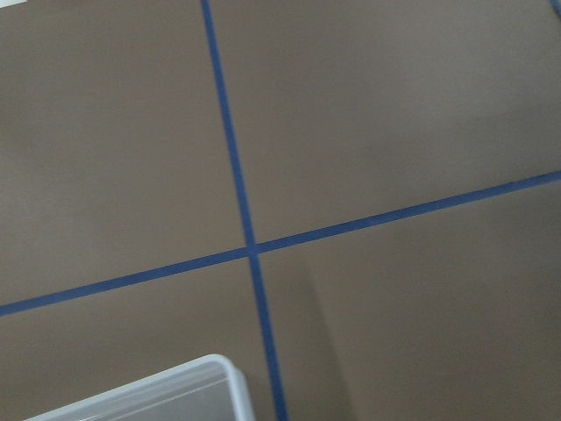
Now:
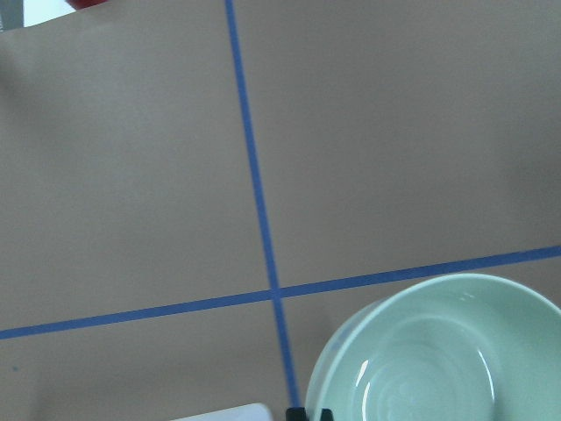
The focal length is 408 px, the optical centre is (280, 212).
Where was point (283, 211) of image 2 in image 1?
[255, 171]
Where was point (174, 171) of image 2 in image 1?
[137, 137]
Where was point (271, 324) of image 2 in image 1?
[248, 282]
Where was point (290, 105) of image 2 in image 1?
[256, 77]
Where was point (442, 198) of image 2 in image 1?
[404, 153]
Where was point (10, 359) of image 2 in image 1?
out of view
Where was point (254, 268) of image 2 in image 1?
[227, 227]
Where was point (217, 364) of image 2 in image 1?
[189, 330]
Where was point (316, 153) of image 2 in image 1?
[284, 118]
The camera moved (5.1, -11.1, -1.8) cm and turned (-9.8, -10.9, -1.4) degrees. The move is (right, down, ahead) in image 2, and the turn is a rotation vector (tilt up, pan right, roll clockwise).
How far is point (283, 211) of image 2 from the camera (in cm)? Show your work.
Same point in image 1: (255, 171)
Lens distortion: small
Without the rotation = (255, 171) rotated by (9.8, 10.9, 1.4) degrees = (336, 98)
Parallax in y = 98 − 211 = -113 px
Pixels from centre = 98 − 212 = -114 px
Depth = (focal length × move down − pixels from centre × move ahead) / parallax = (408 × (-11.1) − (-114) × (-1.8)) / (-113) = (-4528.8 − 205.2) / (-113) = -4734 / (-113) = 41.9 cm
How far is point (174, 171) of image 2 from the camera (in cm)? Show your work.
Same point in image 1: (137, 137)
Lens distortion: small
Without the rotation = (137, 137) rotated by (9.8, 10.9, 1.4) degrees = (218, 64)
Parallax in y = 64 − 171 = -107 px
Pixels from centre = 64 − 212 = -148 px
Depth = (focal length × move down − pixels from centre × move ahead) / parallax = (408 × (-11.1) − (-148) × (-1.8)) / (-107) = (-4528.8 − 266.4) / (-107) = -4795.2 / (-107) = 44.8 cm
